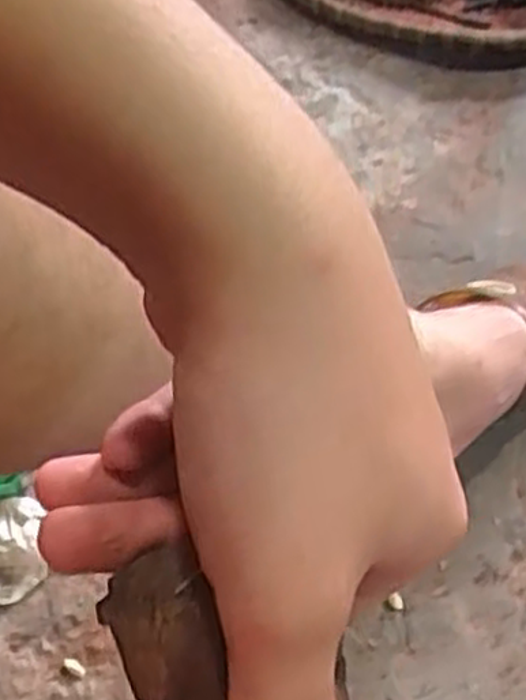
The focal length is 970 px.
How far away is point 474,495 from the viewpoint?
1.803 feet

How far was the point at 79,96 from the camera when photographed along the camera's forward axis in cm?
17.2

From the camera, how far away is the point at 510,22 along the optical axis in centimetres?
80.3

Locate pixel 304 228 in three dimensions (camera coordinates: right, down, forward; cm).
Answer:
(0.7, -2.1, 17.0)

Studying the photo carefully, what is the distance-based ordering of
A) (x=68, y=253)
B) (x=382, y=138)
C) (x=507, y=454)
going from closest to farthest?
1. (x=68, y=253)
2. (x=507, y=454)
3. (x=382, y=138)

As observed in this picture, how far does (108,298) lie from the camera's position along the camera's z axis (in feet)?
1.071

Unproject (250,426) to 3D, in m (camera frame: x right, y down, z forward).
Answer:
(-0.002, 0.014, 0.169)

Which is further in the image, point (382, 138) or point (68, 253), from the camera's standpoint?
point (382, 138)

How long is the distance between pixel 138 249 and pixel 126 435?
57mm

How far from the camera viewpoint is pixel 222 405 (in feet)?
0.563

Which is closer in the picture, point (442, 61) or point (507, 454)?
point (507, 454)

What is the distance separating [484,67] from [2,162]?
2.172 feet

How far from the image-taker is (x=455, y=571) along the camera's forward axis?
0.528 meters

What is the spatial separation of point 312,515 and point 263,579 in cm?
1.5

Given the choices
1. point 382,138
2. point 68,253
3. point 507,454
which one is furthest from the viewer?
point 382,138

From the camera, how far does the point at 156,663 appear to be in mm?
205

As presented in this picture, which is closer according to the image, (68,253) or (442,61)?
(68,253)

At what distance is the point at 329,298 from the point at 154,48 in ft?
0.167

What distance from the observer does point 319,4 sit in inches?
33.57

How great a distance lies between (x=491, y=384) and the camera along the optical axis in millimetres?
503

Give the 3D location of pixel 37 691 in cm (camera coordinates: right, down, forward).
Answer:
(-12.4, 18.8, 51.8)

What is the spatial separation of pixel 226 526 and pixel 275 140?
69mm

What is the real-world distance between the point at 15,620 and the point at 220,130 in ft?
1.439
